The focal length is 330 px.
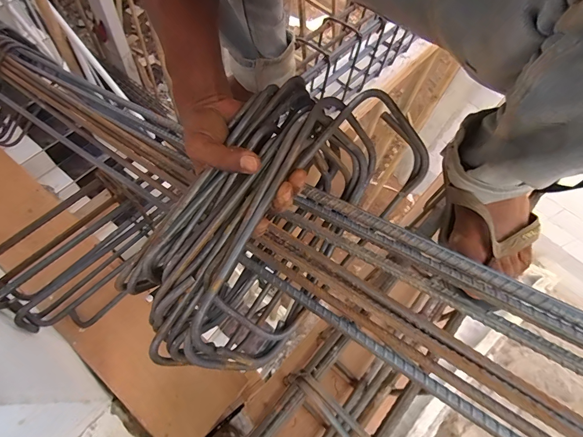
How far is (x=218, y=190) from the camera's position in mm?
301

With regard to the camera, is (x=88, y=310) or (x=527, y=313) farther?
(x=88, y=310)

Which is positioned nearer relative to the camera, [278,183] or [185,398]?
[278,183]

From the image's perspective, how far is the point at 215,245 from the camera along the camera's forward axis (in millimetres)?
284

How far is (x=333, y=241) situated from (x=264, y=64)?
35.3cm

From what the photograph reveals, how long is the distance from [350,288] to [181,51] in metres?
0.269

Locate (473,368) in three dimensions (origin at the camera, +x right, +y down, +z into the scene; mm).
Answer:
(136, 113, 260)

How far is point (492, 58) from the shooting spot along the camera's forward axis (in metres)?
0.276

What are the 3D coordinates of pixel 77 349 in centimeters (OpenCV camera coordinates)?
(-43.0, 26.2, 62.9)

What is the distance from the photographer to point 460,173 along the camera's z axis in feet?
1.247

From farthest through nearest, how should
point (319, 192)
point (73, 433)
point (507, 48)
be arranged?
point (73, 433), point (319, 192), point (507, 48)

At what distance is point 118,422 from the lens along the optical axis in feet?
1.974

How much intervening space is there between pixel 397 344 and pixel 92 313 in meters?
0.638

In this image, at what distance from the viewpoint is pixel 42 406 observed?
40.4cm

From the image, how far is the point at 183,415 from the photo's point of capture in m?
0.600

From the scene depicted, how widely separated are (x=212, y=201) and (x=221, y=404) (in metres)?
0.490

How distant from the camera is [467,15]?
307 millimetres

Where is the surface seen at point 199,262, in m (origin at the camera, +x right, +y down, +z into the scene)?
(-0.081, 0.038, 0.282)

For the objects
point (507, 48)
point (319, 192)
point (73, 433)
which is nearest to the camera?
point (507, 48)

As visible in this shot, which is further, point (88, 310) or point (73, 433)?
point (88, 310)

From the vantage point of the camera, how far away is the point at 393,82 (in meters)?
1.163

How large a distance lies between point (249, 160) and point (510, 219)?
328mm

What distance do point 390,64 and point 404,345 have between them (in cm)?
107.0
